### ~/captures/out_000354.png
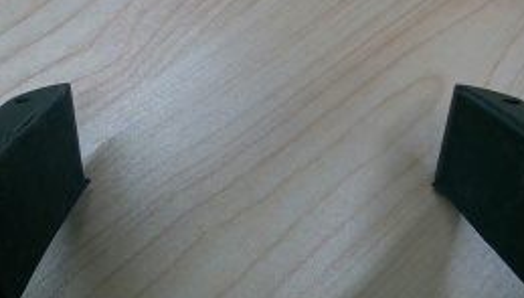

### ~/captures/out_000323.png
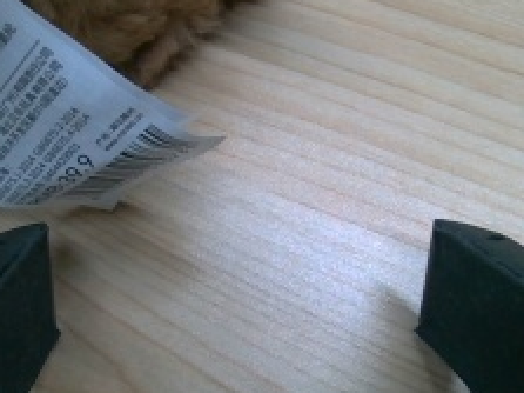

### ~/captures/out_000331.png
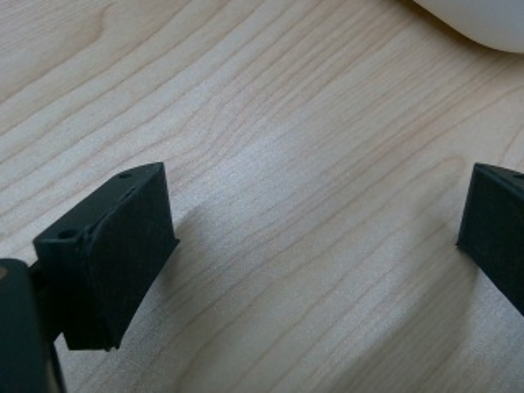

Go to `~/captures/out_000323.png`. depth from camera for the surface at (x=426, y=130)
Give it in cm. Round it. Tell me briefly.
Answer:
About 14 centimeters from the camera.
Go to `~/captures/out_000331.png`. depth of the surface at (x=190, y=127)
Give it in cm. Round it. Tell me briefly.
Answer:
It's 12 centimeters away.
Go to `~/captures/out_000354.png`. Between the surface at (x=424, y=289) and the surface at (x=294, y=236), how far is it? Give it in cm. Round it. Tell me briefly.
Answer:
~3 centimeters
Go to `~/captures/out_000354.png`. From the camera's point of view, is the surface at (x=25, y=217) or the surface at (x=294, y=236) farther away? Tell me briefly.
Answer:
The farther one is the surface at (x=294, y=236).
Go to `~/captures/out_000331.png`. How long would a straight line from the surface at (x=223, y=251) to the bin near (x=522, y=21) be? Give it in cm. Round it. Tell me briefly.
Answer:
The distance is about 12 centimeters.
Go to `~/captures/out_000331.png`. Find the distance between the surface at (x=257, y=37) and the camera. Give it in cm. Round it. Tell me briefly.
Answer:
13 centimeters, roughly.
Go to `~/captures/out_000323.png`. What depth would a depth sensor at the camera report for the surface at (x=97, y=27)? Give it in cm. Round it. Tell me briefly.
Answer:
About 10 centimeters from the camera.
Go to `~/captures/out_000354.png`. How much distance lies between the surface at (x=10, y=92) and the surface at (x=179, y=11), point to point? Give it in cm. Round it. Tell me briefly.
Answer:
That's roughly 5 centimeters.
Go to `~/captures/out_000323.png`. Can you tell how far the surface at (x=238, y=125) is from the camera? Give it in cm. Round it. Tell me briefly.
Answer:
13 centimeters or so.
